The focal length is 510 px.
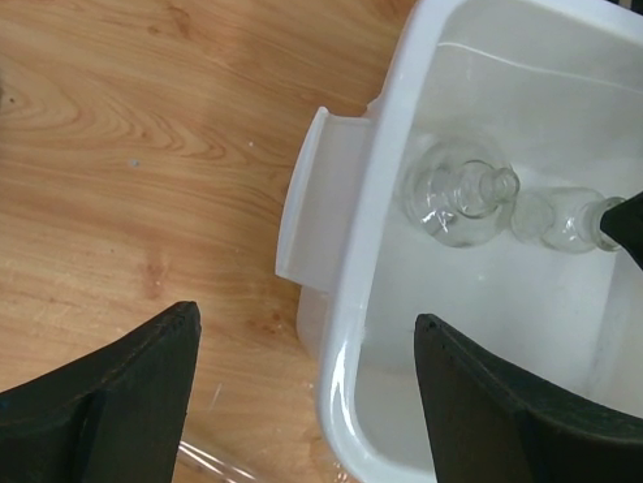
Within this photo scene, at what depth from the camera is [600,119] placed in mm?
317

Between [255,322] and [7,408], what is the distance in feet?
0.985

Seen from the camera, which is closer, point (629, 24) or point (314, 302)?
point (629, 24)

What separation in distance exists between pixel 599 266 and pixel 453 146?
6.74 inches

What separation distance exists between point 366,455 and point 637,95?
0.789ft

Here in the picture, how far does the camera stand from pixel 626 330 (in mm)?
440

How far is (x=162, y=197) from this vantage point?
1.165ft

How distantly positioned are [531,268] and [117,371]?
0.396 metres

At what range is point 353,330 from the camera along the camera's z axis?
0.660 ft

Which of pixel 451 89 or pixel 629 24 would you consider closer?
pixel 629 24

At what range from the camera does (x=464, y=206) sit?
0.351 metres

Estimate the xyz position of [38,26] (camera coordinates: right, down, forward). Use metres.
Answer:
(-0.190, -0.144, 0.337)

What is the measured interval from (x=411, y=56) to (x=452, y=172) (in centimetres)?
16.8

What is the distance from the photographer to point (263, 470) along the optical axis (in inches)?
14.47

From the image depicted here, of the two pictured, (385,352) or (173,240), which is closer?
(173,240)

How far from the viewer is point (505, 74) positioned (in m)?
0.290

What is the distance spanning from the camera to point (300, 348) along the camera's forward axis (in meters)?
0.377

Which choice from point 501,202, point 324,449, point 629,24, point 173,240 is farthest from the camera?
point 324,449

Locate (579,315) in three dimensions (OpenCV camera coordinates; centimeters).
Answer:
(22.1, 6.4, 43.6)

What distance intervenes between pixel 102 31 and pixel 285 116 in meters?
0.138

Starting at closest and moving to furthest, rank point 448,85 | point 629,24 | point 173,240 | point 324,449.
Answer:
point 629,24, point 448,85, point 173,240, point 324,449

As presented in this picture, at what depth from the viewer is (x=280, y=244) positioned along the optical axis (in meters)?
0.233

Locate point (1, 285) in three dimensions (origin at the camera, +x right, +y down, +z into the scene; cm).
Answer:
(-21.2, 2.9, 32.7)
